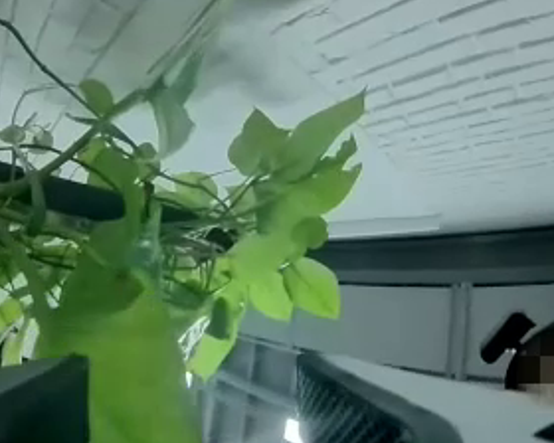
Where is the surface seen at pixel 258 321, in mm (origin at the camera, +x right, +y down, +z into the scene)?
(-157, 961, 2822)

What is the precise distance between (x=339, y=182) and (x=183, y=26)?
1.270ft

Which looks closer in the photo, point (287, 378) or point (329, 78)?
point (329, 78)

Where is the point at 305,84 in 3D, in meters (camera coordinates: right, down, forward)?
(0.072, -0.302, 0.639)

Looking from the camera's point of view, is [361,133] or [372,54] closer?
[372,54]

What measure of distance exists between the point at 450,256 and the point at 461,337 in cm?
67.2

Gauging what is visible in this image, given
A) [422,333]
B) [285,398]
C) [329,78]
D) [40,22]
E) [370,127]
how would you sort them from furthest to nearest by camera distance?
[285,398] > [422,333] > [370,127] > [329,78] > [40,22]

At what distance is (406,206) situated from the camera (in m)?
1.560

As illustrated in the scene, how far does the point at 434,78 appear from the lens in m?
0.601

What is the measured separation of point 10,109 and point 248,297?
90.9cm

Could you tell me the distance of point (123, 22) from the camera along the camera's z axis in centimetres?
42.9

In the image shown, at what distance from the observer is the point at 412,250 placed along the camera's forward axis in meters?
2.463

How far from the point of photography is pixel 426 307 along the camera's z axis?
6.585 feet

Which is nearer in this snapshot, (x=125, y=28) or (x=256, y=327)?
(x=125, y=28)

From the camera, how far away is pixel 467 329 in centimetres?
180.2

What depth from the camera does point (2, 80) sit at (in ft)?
1.676

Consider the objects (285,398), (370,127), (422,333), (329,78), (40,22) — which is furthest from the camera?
(285,398)

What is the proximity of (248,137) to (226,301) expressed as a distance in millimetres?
344

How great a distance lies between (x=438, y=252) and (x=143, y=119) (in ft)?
7.692

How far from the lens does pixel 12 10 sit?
13.26 inches

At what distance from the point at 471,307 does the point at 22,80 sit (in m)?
2.447

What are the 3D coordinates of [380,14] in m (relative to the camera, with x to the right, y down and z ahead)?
(0.189, -0.339, 0.449)

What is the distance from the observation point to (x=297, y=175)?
18.40 inches
